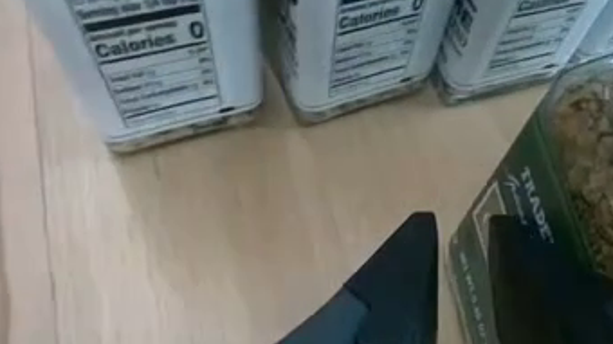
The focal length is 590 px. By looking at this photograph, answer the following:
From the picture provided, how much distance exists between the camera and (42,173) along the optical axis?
21.3 centimetres

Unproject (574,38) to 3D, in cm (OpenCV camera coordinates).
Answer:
(7.7, -3.8, 15.6)

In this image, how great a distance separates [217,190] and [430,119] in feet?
0.210

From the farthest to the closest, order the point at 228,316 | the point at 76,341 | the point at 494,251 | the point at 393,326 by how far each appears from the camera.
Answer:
the point at 76,341 > the point at 228,316 > the point at 494,251 > the point at 393,326

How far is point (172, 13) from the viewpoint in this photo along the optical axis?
120 mm

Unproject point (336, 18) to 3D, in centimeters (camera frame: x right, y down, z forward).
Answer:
(0.7, -3.4, 12.8)

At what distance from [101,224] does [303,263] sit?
0.167 ft

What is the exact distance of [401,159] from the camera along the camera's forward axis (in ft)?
0.547

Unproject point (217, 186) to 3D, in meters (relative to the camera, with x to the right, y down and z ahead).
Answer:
(-0.023, 0.004, 0.162)

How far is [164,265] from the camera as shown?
15.2 centimetres

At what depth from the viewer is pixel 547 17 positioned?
141mm

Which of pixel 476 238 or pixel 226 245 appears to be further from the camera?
pixel 226 245

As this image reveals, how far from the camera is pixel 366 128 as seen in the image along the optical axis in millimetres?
171

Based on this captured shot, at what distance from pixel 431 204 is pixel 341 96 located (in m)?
0.039

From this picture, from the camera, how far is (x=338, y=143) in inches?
6.65

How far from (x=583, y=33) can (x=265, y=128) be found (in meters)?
0.095

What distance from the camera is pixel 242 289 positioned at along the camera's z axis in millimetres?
150

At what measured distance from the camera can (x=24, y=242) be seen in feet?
0.663

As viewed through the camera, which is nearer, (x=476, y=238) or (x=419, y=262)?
(x=419, y=262)

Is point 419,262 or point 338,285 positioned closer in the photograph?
point 419,262

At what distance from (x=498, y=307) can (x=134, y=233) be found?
9.6 centimetres

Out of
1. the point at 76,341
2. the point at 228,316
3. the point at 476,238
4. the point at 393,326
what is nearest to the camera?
the point at 393,326

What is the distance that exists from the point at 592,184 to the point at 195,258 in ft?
0.338
